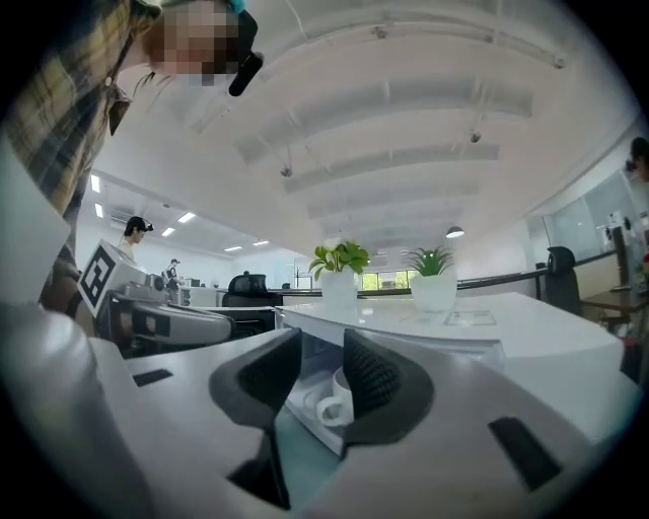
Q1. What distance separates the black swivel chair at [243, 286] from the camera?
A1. about 108 centimetres

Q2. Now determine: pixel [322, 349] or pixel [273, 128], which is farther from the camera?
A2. pixel [273, 128]

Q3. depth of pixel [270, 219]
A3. about 345 centimetres

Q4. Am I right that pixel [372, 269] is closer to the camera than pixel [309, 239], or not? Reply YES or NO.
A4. NO

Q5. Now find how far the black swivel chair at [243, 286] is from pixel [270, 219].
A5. about 270 centimetres

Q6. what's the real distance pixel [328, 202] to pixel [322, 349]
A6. about 421 centimetres

